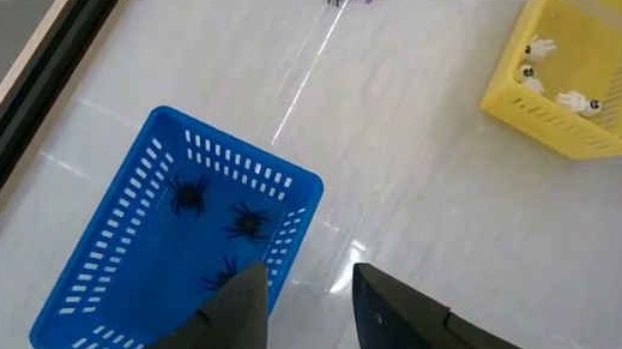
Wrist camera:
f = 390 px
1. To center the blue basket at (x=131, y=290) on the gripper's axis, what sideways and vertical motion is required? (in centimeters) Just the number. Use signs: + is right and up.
(-11.0, -8.6)
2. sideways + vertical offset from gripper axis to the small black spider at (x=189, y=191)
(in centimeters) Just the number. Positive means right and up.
(-7.3, -2.6)
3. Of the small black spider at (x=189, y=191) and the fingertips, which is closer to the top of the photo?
the small black spider at (x=189, y=191)
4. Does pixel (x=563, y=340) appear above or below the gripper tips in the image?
below
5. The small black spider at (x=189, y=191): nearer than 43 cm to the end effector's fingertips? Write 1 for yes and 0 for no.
1
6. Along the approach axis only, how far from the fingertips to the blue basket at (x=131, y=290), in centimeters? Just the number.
13.3
